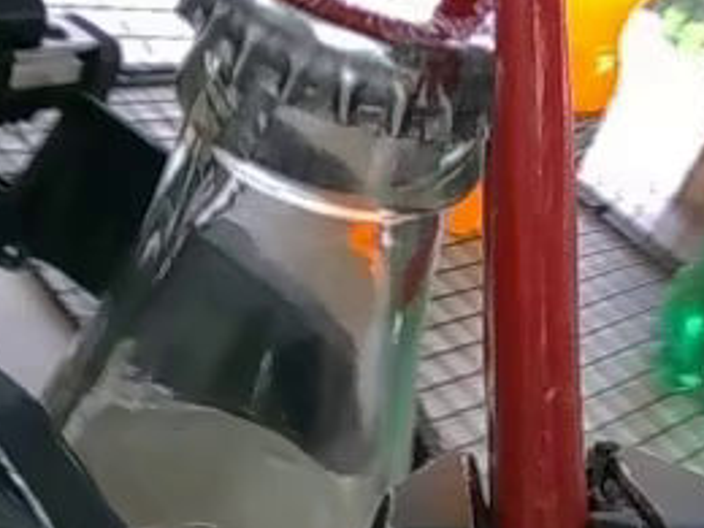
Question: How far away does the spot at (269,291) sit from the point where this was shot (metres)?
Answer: 0.116

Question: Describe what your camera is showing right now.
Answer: A clear, capped glass bottle is seen close up beside a long red bar, with a pale surface marked with dark lines and some orange and green items behind them.

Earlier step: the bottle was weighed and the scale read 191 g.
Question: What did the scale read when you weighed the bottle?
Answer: 191 g

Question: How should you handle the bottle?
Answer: Gently and steadily, since it's glass.

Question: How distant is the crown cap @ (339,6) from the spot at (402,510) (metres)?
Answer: 0.050

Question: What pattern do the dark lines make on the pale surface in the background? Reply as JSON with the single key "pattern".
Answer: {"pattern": "grid"}

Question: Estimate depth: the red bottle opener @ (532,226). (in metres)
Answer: 0.075

